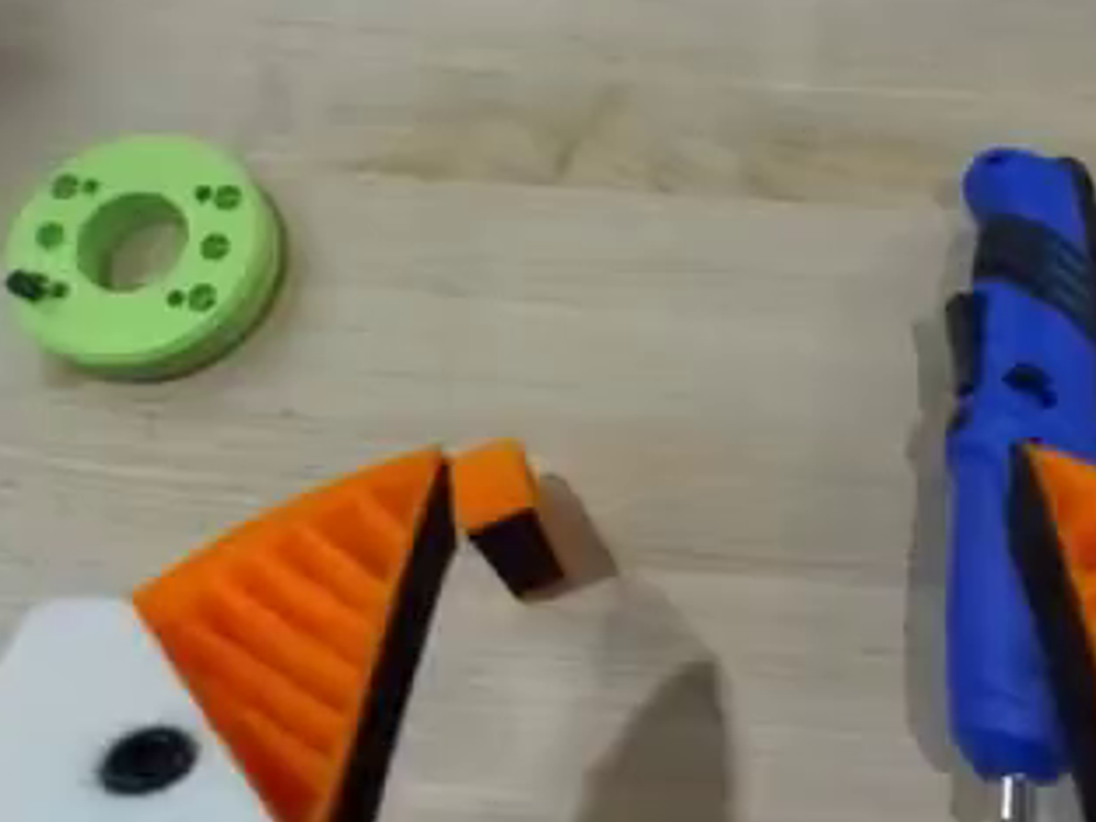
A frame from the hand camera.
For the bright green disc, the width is 8.8 centimeters.
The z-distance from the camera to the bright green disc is 42.3 centimeters.
